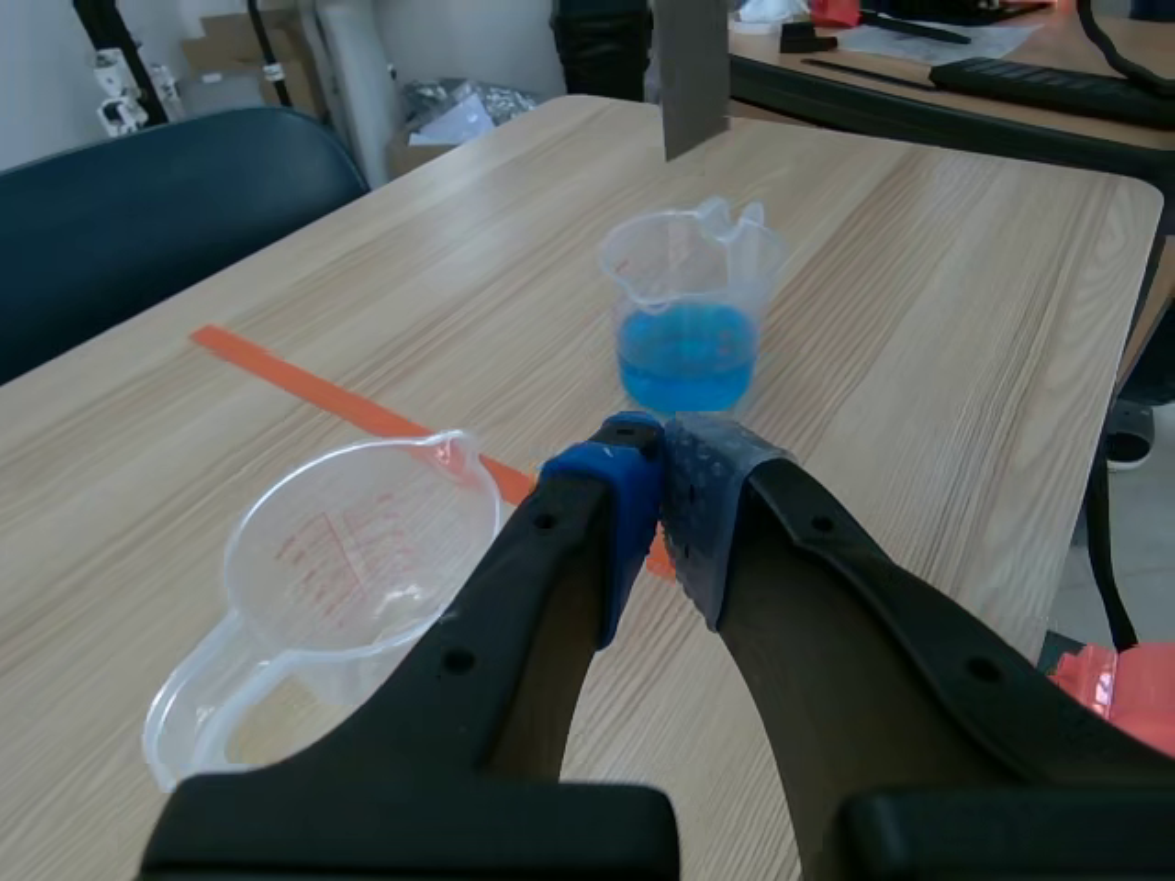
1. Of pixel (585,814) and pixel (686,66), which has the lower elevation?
pixel (686,66)
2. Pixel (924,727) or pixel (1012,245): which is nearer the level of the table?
pixel (1012,245)
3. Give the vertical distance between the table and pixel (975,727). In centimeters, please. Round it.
about 22 cm
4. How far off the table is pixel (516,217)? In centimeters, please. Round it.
about 0 cm
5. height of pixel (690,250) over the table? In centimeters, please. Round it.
about 7 cm
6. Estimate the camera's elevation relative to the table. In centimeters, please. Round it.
about 27 cm
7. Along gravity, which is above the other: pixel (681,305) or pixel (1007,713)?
pixel (1007,713)
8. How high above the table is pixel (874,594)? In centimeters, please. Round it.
about 21 cm
